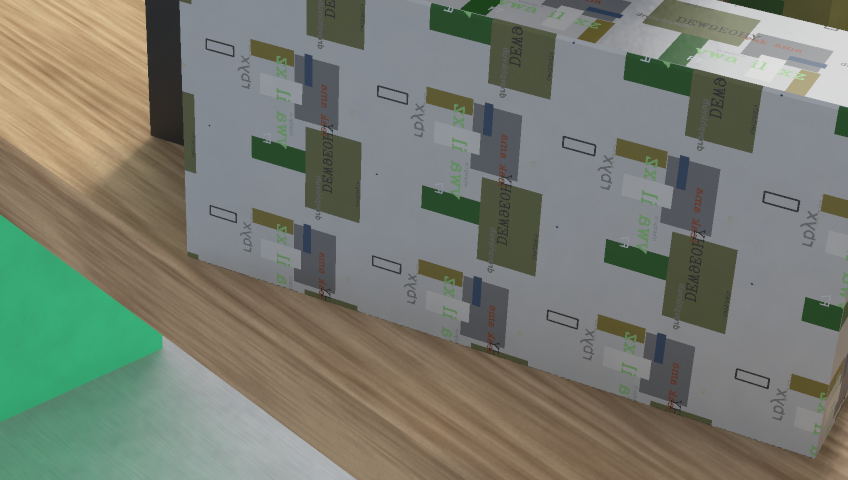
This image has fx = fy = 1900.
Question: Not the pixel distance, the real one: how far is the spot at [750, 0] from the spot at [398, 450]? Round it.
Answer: The distance is about 25 cm.

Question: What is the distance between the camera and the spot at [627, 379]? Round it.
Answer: I'd say 48 cm.

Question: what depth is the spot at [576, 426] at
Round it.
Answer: Close to 48 cm.

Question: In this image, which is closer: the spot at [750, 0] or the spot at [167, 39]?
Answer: That's the spot at [167, 39].

